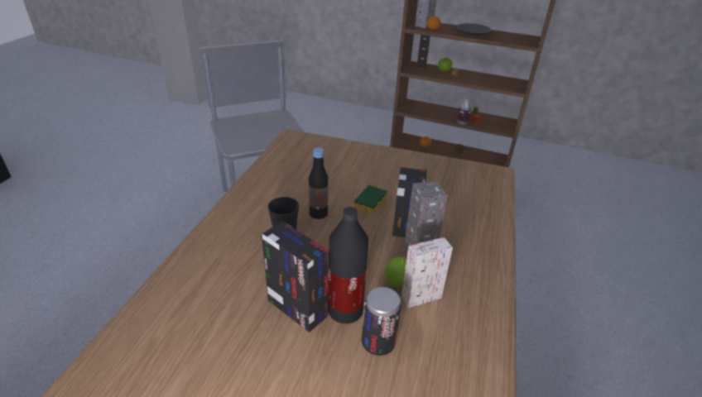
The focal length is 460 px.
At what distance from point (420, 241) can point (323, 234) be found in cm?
29.6

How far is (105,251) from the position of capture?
226.1 cm

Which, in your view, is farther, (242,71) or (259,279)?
(242,71)

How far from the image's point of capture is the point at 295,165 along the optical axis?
5.562 feet

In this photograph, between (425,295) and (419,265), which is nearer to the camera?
(419,265)

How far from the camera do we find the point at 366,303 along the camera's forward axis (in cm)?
98.4

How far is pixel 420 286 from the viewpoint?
112.7 centimetres

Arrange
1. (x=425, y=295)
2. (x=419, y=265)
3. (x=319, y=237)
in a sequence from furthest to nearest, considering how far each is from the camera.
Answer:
(x=319, y=237) > (x=425, y=295) > (x=419, y=265)

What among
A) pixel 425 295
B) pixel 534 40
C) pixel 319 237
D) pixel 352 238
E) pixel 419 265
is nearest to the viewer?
pixel 352 238

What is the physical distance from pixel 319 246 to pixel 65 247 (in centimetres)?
186.0

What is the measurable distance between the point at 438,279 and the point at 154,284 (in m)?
0.730

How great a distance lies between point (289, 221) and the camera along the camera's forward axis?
1291 mm

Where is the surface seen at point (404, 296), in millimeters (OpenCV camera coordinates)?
(136, 250, 1167)

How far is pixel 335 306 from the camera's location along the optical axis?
1.085 metres

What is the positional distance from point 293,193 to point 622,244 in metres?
1.908

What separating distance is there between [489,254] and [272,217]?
2.086ft

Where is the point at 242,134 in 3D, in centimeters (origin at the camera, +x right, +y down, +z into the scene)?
(-55.7, -32.8, 233.9)

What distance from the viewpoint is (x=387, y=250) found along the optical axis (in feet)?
4.372

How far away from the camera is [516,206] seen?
8.880 ft

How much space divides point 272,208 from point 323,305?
372 mm

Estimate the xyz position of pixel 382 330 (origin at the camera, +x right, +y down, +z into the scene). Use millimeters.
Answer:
(67, 284, 983)

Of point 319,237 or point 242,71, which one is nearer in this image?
point 319,237

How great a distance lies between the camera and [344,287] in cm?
103.7
